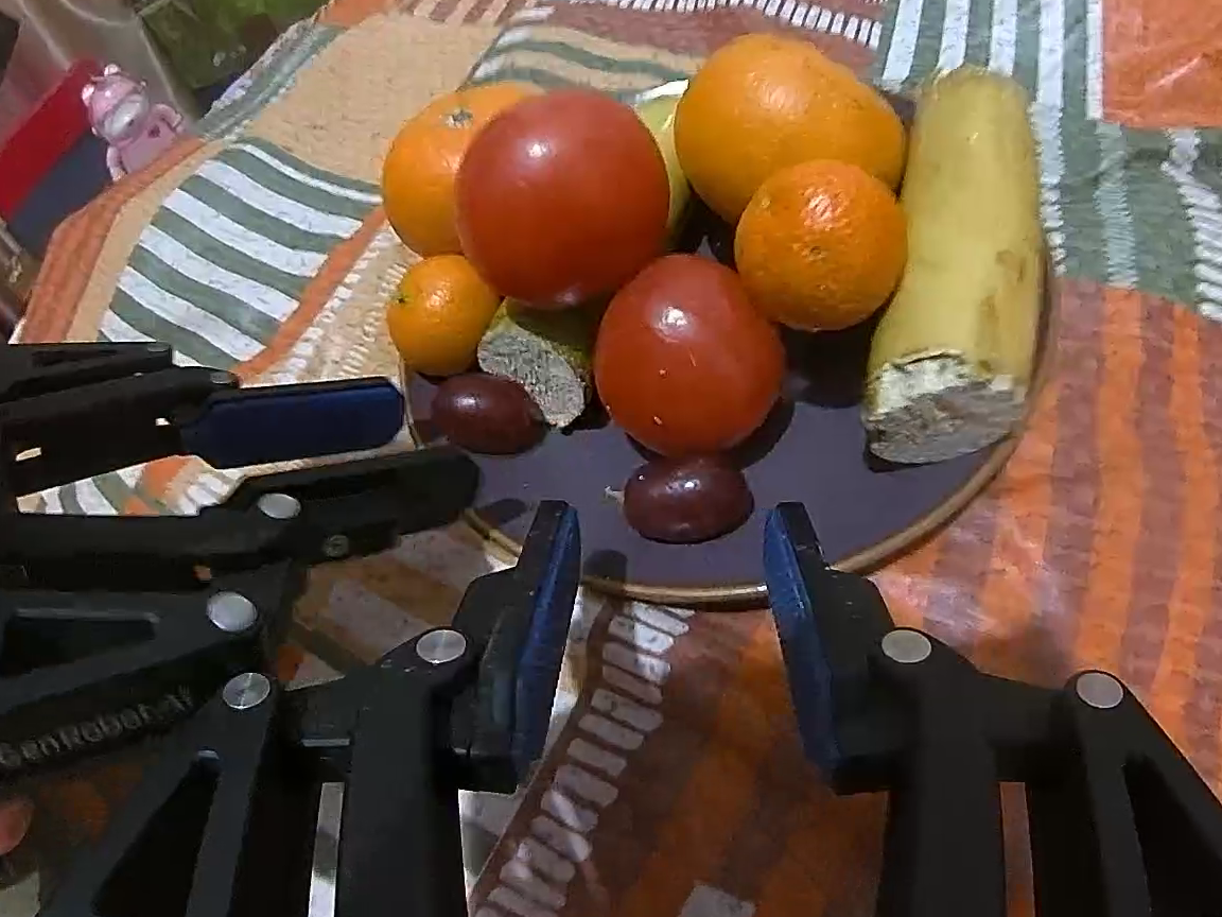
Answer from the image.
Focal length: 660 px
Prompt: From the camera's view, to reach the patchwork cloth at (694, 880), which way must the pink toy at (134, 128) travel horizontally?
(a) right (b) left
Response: (a)

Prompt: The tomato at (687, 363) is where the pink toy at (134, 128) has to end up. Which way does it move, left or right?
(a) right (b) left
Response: (a)

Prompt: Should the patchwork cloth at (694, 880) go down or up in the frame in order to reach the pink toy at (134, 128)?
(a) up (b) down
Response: (a)

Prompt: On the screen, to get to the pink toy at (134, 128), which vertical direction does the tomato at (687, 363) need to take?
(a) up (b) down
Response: (a)

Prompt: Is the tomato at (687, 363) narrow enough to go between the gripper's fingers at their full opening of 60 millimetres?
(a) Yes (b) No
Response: (a)

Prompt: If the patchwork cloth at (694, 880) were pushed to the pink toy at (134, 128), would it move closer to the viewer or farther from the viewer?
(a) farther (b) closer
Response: (a)

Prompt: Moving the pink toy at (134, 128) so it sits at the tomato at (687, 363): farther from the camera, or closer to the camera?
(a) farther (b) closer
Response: (b)

